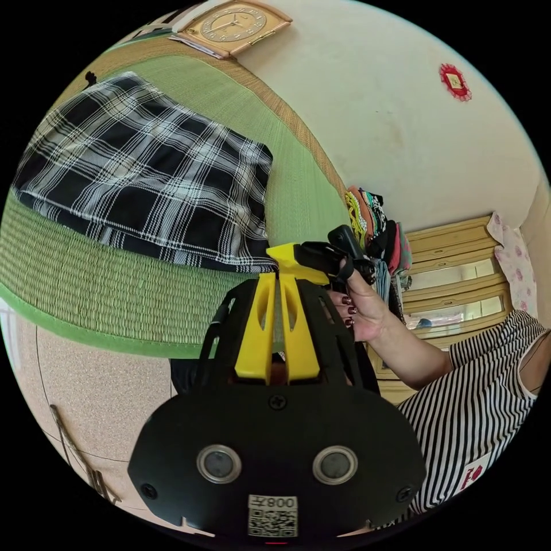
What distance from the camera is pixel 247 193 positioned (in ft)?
0.812

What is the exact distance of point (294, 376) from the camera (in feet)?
0.201

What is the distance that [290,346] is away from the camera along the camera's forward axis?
0.240ft

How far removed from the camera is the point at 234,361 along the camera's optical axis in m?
0.066

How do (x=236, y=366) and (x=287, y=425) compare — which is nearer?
(x=287, y=425)

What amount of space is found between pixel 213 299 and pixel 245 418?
0.634ft

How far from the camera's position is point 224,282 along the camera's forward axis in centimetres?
23.2

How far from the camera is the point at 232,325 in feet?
0.267

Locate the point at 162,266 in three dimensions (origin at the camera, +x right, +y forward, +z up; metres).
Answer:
(-0.140, 0.165, 0.018)

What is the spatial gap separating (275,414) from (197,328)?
0.182 meters

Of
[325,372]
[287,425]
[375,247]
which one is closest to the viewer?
[287,425]

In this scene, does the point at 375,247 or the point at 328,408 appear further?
the point at 375,247

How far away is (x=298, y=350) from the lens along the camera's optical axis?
7.1cm

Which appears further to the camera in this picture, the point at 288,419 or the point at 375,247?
the point at 375,247

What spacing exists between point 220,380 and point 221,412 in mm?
16

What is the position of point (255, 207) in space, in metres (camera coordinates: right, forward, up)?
(-0.039, 0.267, 0.131)

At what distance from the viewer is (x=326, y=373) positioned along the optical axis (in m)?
0.060

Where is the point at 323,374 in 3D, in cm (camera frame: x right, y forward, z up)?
(2.0, 6.1, -4.0)

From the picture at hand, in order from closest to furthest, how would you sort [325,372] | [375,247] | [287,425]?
[287,425], [325,372], [375,247]

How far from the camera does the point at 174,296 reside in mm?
176

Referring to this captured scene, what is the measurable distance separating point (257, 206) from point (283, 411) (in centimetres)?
29.3

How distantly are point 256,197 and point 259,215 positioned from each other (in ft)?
0.124

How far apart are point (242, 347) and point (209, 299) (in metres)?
0.161
